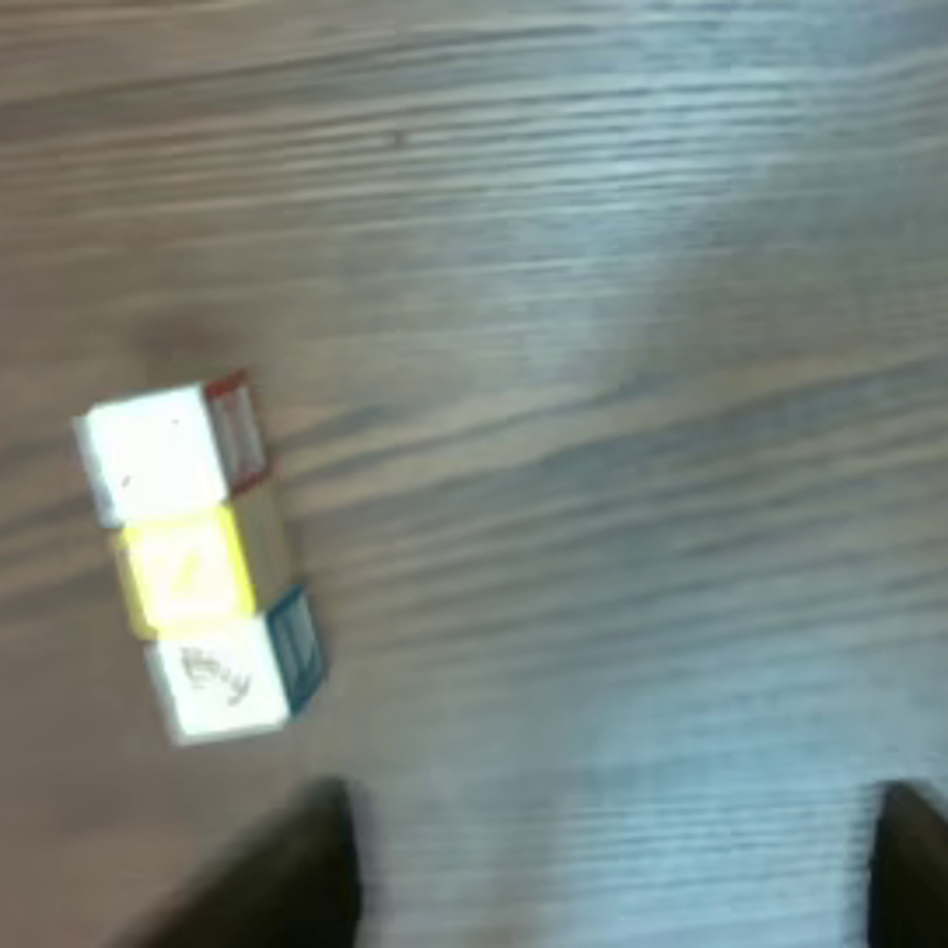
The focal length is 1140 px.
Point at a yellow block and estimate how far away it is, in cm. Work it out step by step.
Pixel: (204, 557)
Endpoints: (126, 589), (284, 542)
Size in pixels = sqrt((284 - 126)^2 + (589 - 542)^2) = 165 px
True size ≈ 4.0 cm
Depth = focal length * true size / size in pixels = 1140 * 4.0 / 165 = 27.6 cm
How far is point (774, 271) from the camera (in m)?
0.288
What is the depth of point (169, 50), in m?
0.292
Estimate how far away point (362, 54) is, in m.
0.287
